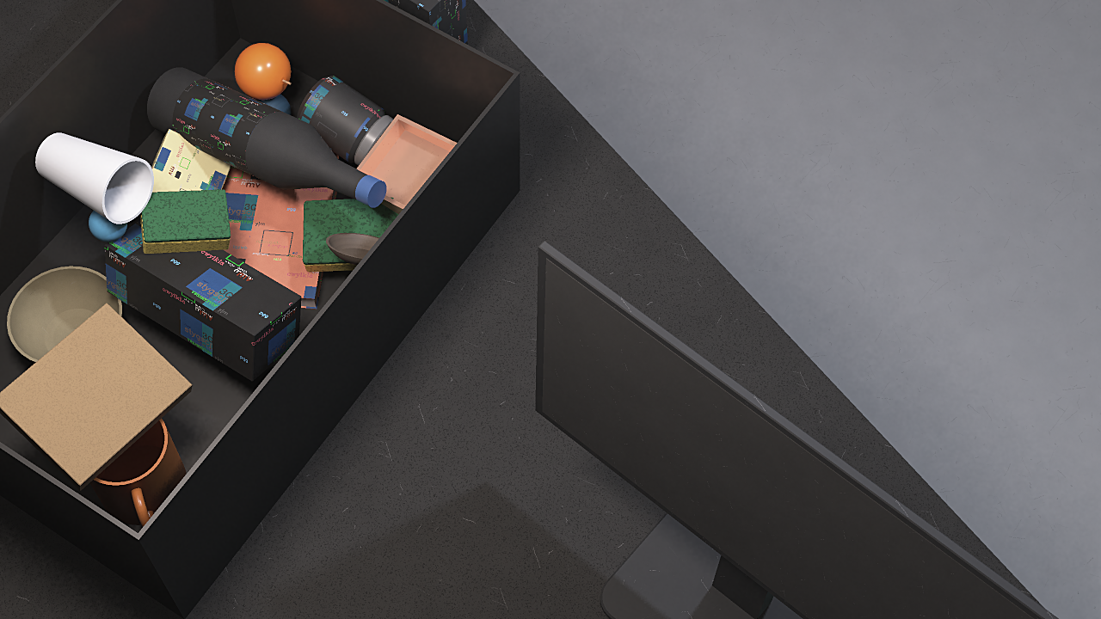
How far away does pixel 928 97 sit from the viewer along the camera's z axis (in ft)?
9.974

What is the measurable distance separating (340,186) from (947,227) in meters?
1.520

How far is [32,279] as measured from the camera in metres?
1.727

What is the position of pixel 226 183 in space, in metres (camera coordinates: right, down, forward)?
(-0.361, -0.140, 1.819)

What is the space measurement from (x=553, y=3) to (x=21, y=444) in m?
1.708

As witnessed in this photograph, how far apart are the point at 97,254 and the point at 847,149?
1592mm

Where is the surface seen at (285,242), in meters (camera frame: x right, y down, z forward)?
(-0.290, -0.073, 1.783)

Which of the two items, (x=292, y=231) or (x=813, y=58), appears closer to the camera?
(x=292, y=231)

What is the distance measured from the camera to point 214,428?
5.581ft

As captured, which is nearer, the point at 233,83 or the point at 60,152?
the point at 60,152

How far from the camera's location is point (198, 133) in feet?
5.784

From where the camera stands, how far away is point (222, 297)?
64.71 inches

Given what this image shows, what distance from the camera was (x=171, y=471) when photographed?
1.608 m

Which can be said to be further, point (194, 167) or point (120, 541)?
point (194, 167)

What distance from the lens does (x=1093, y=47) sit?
310.2 centimetres

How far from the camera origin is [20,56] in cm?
193.1

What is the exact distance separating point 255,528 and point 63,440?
218 mm
